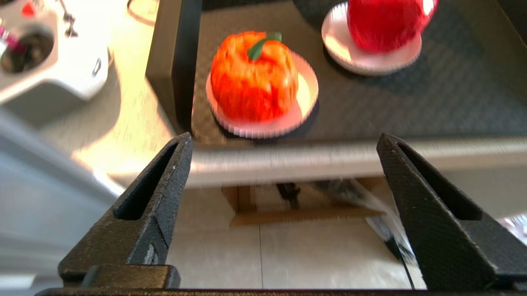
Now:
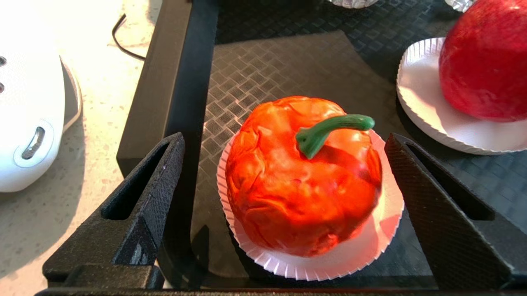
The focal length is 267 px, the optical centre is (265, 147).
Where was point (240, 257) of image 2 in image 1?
[221, 133]
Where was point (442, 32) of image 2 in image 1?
out of view
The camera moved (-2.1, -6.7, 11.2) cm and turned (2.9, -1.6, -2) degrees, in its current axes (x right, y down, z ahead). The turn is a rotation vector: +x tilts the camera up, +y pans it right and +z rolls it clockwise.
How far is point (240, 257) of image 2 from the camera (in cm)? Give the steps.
Same point in image 1: (221, 133)
Lens distortion: small
With the camera's turn undone = (221, 133) rotated by (-2.9, 1.6, 2) degrees = (229, 145)
Shift in y = 145 − 257 = -112 px
Pixels from centre = 145 − 147 = -2 px
Depth = (focal length × move down − pixels from centre × move ahead) / shift = (267 × (-6.7) − (-2) × 11.2) / (-112) = (-1788.9 − (-22.4)) / (-112) = -1766.5 / (-112) = 15.8 cm
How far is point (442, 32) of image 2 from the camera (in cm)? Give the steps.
Same point in image 1: out of view, so can't triangulate
Depth ≈ 24.5 cm
